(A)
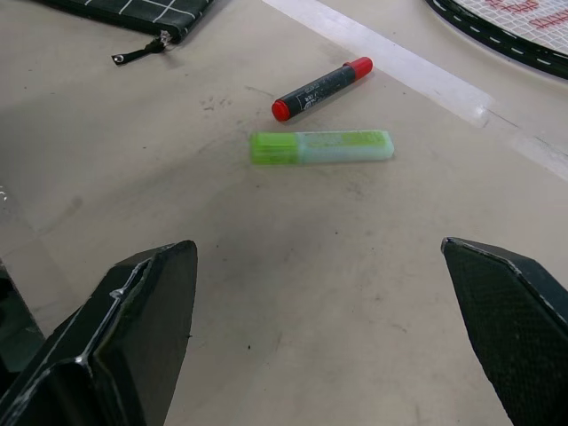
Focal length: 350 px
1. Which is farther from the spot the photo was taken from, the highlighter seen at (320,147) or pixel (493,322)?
As for the highlighter seen at (320,147) and pixel (493,322), the farther away is the highlighter seen at (320,147).
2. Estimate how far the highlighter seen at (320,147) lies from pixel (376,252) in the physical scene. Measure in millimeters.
The real-world distance between pixel (376,252) and the highlighter seen at (320,147) is approximately 80 millimeters.
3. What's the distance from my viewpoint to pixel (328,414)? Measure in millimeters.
From the viewpoint of this photo, pixel (328,414) is 156 millimeters away.
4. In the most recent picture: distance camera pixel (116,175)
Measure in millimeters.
In camera coordinates, pixel (116,175) has a depth of 223 millimeters.
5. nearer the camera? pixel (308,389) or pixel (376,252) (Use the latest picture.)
Looking at pixel (308,389) and pixel (376,252), what sits nearer the lens is pixel (308,389).
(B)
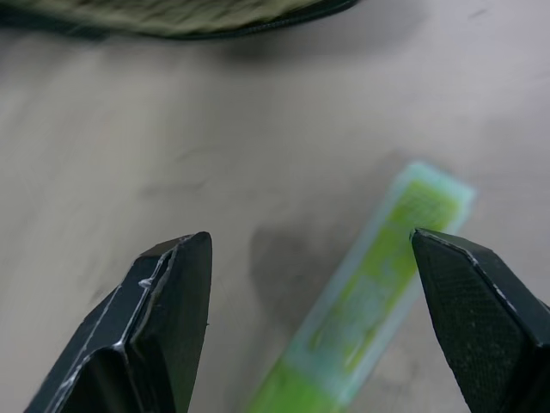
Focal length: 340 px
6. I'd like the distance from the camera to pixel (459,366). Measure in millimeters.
Pixel (459,366) lies at roughly 74 millimeters from the camera.
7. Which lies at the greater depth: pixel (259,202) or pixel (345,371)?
Of pixel (259,202) and pixel (345,371), the more remote from the camera is pixel (259,202).
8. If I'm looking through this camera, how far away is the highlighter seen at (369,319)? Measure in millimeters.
The estimated depth of the highlighter seen at (369,319) from the camera is 104 millimeters.
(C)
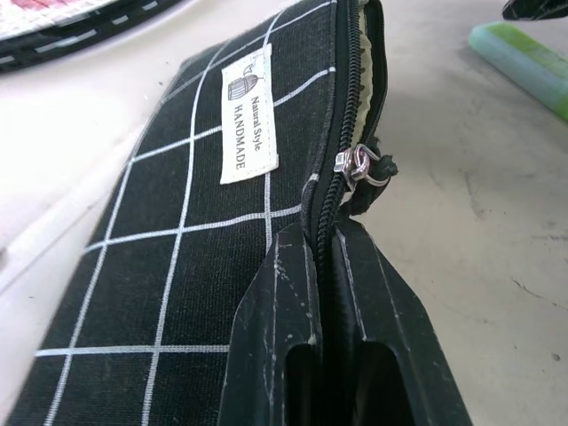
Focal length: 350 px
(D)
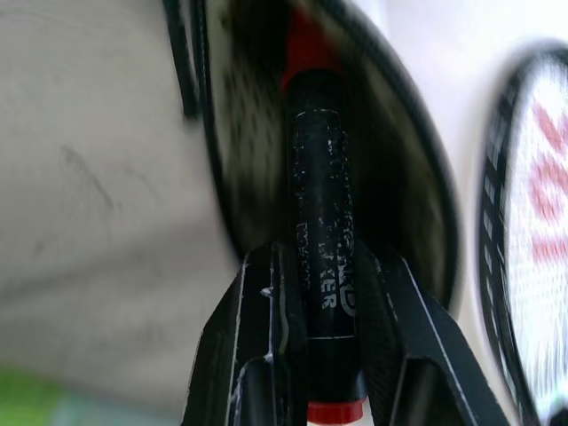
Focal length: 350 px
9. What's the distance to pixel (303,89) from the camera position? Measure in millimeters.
Along the camera's viewing axis, pixel (303,89) is 97 millimeters out.
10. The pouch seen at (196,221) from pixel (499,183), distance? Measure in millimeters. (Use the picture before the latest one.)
The segment joining the pouch seen at (196,221) and pixel (499,183) has a length of 140 millimeters.
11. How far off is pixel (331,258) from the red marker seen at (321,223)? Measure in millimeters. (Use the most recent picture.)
Pixel (331,258) lies at a distance from the red marker seen at (321,223) of about 10 millimeters.
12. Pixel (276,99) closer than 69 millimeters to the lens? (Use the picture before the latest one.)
Nope
